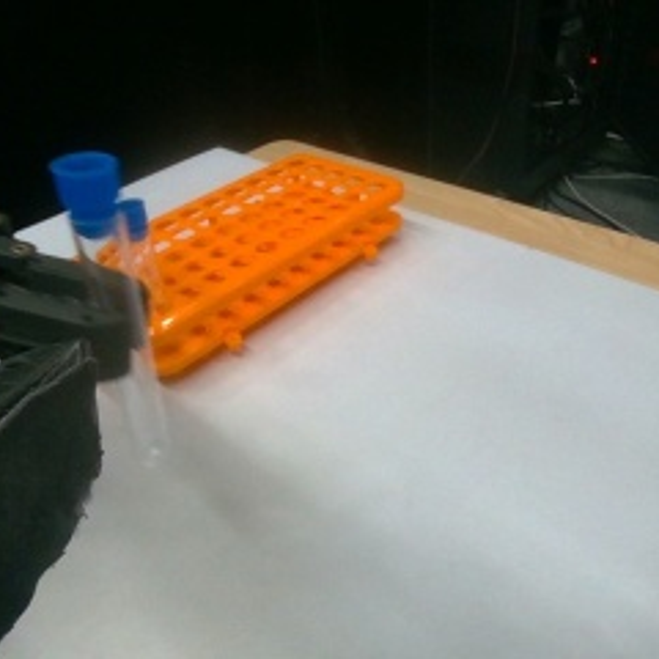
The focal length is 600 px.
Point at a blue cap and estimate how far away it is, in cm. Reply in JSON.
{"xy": [86, 177], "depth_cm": 15.5}
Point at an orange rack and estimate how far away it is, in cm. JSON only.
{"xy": [264, 237], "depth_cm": 41.4}
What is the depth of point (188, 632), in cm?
24.7
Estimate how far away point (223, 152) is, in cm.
67.8
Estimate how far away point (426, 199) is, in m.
0.58
